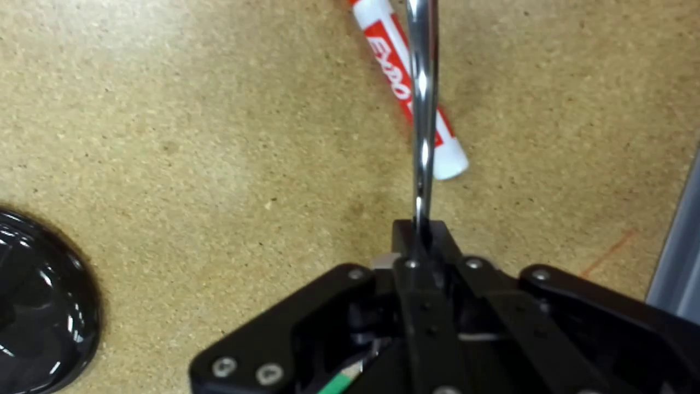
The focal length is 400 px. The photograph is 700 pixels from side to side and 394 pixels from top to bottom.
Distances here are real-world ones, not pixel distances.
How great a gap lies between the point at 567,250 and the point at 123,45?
26.2 centimetres

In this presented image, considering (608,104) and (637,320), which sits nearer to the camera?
(637,320)

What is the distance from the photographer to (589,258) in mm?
232

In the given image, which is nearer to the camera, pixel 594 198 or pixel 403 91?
pixel 403 91

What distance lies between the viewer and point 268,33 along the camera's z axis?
19.9cm

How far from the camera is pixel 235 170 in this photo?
21.5 centimetres

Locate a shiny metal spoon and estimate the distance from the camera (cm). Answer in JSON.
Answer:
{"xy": [424, 109], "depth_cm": 13.3}

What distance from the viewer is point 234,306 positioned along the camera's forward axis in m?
0.233

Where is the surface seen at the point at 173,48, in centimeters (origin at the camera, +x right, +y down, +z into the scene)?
(-8.7, -7.4, 20.0)

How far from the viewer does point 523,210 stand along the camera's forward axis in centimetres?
22.5

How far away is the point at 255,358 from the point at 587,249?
21.3 cm

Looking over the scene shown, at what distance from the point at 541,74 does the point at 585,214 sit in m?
0.082

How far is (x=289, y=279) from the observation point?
0.757 feet

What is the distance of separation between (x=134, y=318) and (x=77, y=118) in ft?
0.377

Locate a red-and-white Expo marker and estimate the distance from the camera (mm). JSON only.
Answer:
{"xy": [390, 66], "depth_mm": 191}

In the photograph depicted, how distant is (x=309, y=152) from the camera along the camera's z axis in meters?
0.214

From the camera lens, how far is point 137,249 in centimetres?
22.3

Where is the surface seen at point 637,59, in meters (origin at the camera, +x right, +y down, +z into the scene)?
(0.148, -0.072, 0.207)

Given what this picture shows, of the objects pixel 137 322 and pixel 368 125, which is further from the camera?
pixel 137 322
